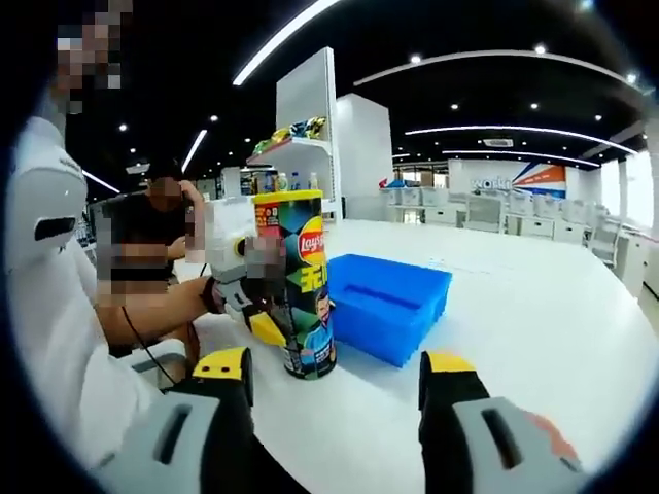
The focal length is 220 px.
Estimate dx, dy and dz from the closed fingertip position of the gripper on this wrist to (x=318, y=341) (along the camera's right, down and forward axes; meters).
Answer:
(-0.034, 0.042, 0.082)

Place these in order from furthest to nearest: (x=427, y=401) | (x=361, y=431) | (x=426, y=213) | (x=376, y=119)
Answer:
(x=376, y=119)
(x=426, y=213)
(x=361, y=431)
(x=427, y=401)

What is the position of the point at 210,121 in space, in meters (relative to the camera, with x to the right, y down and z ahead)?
(-2.520, -2.444, 3.131)

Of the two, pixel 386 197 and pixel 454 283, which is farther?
pixel 386 197

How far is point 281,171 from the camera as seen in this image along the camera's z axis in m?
1.578

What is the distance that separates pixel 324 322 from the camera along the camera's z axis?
0.698 ft

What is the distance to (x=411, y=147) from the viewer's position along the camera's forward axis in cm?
510.4

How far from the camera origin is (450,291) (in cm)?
40.7

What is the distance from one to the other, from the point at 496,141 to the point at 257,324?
653.2cm

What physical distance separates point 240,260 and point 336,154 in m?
1.212

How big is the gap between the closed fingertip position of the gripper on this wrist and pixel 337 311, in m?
0.157

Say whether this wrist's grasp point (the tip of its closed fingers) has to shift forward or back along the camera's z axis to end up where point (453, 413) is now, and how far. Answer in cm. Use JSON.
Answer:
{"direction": "back", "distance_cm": 7.7}

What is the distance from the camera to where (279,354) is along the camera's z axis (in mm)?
267

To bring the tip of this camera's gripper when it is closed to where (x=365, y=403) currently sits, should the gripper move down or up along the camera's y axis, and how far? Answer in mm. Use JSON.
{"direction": "down", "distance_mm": 110}

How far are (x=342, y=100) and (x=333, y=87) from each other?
1.877 meters

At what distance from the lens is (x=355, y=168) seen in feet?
9.043

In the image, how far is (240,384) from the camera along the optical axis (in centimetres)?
6.3

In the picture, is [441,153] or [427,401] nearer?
[427,401]

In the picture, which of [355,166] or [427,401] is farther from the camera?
[355,166]

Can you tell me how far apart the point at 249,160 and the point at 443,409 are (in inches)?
69.12

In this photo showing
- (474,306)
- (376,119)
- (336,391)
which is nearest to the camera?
(336,391)

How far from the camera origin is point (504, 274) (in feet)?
1.464

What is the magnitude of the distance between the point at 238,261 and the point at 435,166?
240.01 inches

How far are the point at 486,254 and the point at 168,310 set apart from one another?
0.838 m

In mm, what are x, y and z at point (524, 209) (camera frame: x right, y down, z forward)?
(1920, -397, 1623)

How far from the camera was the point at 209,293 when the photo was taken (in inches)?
11.13

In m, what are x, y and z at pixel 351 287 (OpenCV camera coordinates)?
(0.024, 0.085, 0.455)
